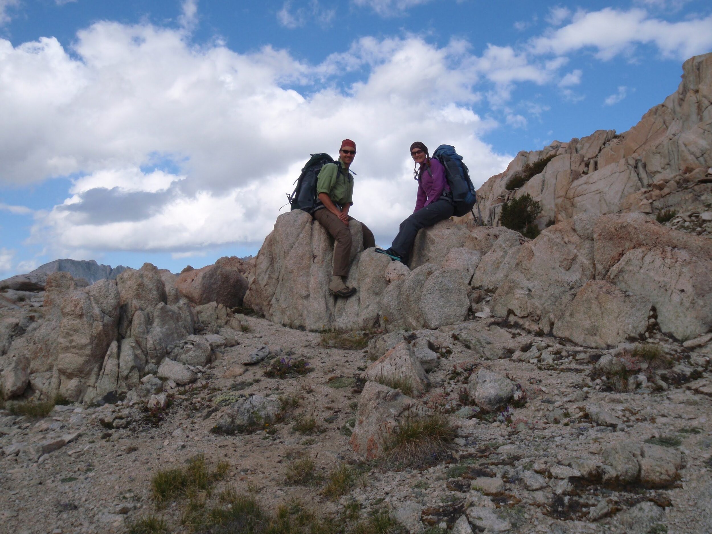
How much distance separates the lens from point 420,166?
12.5 metres

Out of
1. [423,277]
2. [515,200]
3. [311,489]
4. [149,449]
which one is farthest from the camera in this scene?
[515,200]

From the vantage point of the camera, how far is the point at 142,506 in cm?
516

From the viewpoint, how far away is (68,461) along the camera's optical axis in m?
6.34

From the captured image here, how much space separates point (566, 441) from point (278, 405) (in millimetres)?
3996

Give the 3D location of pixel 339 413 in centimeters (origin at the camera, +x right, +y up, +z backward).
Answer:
(-23, -212, -713)

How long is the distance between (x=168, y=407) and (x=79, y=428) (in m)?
1.24

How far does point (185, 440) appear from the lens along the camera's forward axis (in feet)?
22.4

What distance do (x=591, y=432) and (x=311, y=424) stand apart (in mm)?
3462

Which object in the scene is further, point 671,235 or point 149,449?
point 671,235

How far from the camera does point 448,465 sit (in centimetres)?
521

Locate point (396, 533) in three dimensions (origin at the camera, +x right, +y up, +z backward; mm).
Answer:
(345, -2279, -4227)

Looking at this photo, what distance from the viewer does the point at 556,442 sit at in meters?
5.22

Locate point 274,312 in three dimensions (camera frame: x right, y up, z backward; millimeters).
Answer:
(-2006, -1135, -12211)

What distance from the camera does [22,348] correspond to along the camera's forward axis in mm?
9570

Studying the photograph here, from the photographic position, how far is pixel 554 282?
898cm

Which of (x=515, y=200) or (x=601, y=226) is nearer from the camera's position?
(x=601, y=226)

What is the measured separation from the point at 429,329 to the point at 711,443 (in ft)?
18.2

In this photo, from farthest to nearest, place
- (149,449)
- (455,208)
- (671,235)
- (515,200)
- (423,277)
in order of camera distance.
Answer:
1. (515,200)
2. (455,208)
3. (423,277)
4. (671,235)
5. (149,449)

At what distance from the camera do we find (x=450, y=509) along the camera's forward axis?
14.3 ft

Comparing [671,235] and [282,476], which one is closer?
[282,476]

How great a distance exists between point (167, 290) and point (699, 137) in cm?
3076

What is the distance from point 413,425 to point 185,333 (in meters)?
6.00
